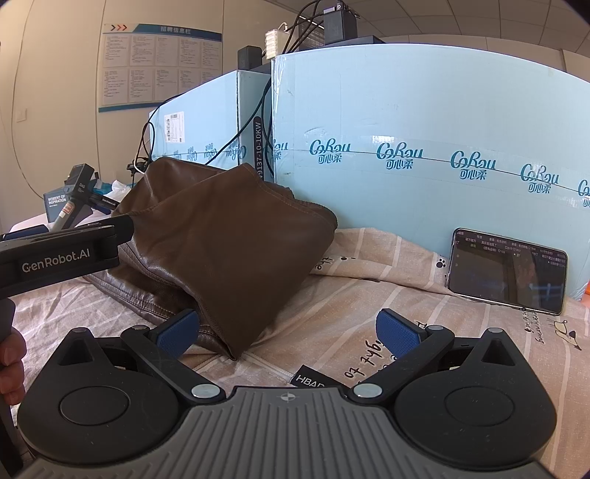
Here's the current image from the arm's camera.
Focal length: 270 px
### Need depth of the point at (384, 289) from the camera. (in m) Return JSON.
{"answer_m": 0.254}

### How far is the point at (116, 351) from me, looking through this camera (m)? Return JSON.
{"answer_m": 0.072}

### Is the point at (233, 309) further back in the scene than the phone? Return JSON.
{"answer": false}

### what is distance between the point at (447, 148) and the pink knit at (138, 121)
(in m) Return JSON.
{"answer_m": null}

